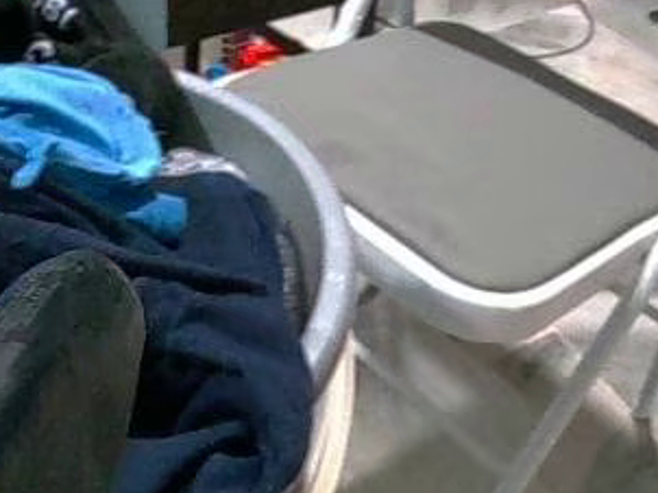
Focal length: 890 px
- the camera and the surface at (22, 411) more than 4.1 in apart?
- No
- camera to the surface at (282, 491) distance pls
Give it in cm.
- Roughly 27.1 cm.
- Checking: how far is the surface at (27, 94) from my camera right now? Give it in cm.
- 39.0 cm or so.
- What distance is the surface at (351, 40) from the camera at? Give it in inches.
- Roughly 37.2 in.
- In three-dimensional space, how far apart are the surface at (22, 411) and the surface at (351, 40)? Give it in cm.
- Somewhere around 90.5 cm.
